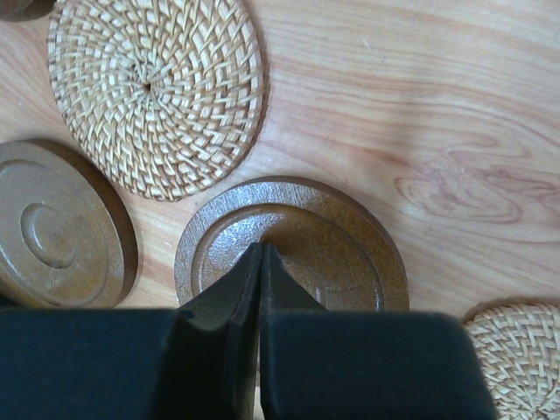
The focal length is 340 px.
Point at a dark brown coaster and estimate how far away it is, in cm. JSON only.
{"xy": [335, 248], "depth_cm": 14.1}
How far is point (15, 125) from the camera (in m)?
0.184
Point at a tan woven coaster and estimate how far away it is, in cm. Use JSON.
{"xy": [156, 79], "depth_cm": 14.5}
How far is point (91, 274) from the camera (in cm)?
19.2
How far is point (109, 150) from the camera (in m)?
0.168
